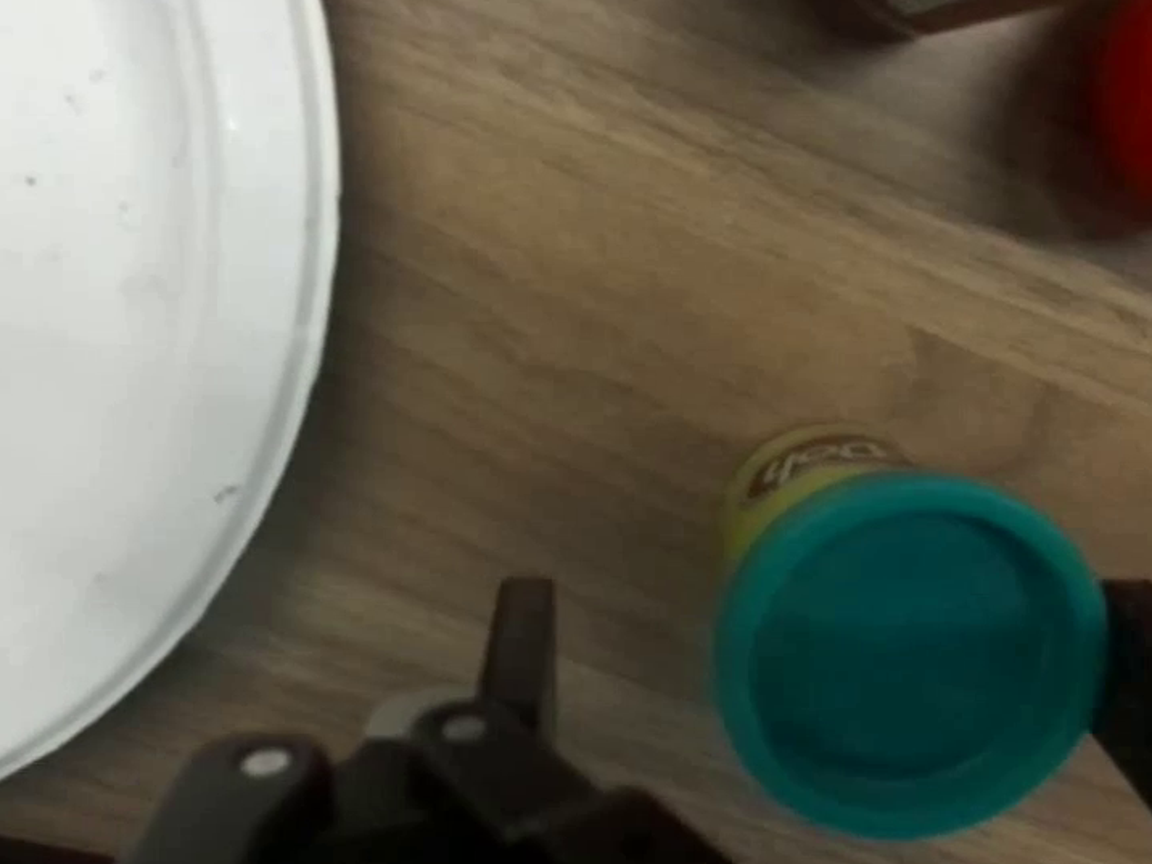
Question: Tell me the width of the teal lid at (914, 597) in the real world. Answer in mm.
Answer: 51

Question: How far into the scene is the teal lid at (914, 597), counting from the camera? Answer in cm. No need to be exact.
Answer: 15

